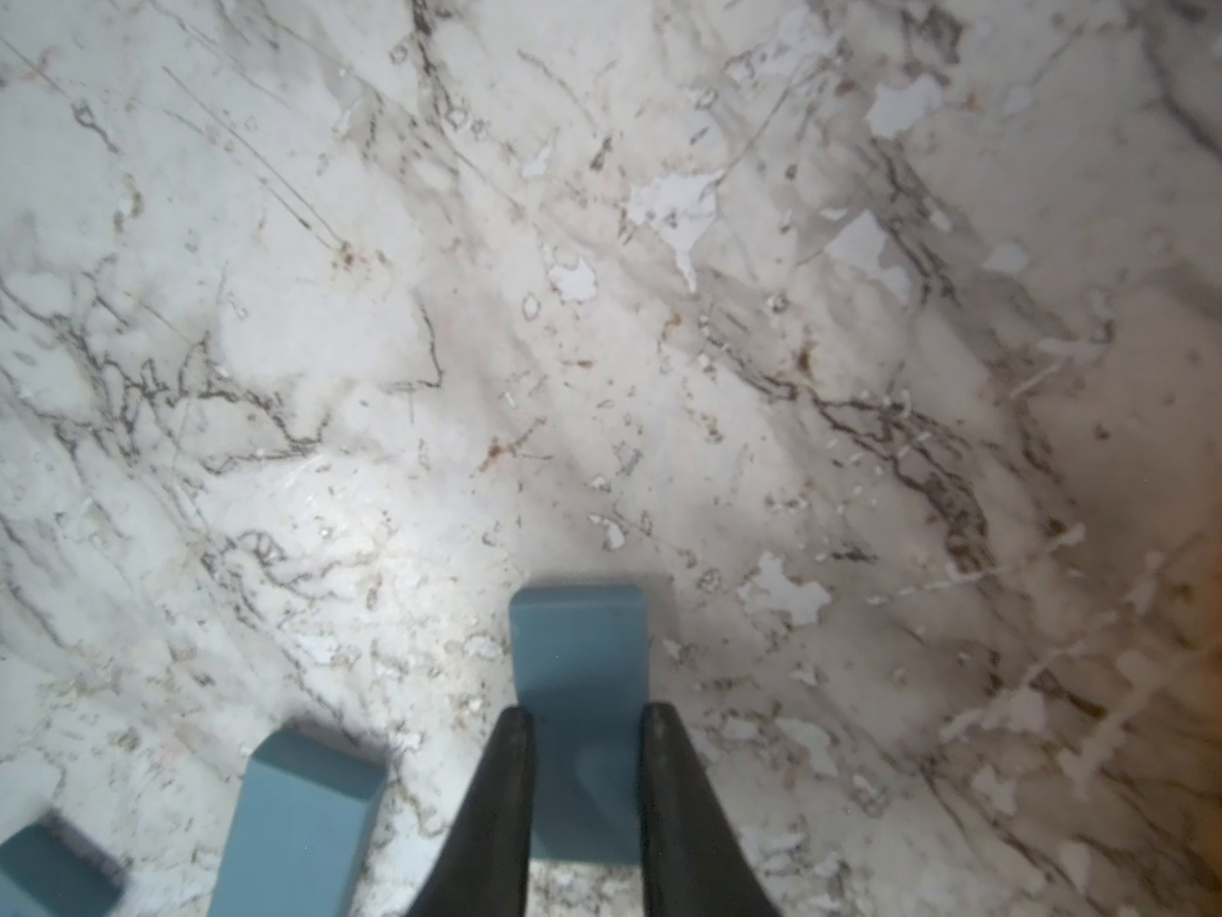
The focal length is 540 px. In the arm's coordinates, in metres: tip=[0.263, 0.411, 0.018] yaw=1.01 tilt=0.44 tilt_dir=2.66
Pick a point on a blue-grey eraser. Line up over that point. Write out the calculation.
Blue-grey eraser: pixel (301, 825)
Going straight down, the gripper lands at: (577, 741)
Offset right in the picture ≈ -0.052 m
Offset up in the picture ≈ -0.019 m
Picture right, in the arm's axes = (cos(yaw), sin(yaw)) = (cos(1.01), sin(1.01)) = (0.532, 0.847)
Picture up, in the arm's axes = (-sin(yaw), cos(yaw)) = (-0.847, 0.532)
Move = offset right × picture right + offset up × picture up = -0.052 × (0.532, 0.847) + (-0.019) × (-0.847, 0.532) = (-0.012, -0.054) m
Target = tip + move = (0.263, 0.411) + (-0.012, -0.054) = (0.251, 0.357) m
Length of the move = √((-0.012)² + (-0.054)²) = 0.055 m
Already lined up (within 0.02 m)? 0.055 ≥ 0.02, so no
